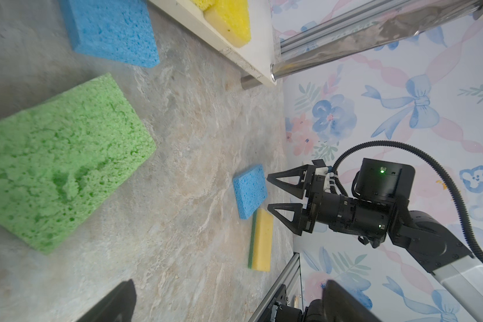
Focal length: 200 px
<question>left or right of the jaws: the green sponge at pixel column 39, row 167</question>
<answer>left</answer>
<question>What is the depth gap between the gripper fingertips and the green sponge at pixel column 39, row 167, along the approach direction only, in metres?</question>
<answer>0.052 metres</answer>
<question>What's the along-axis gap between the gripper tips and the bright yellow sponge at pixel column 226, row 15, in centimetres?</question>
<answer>19.1 centimetres</answer>
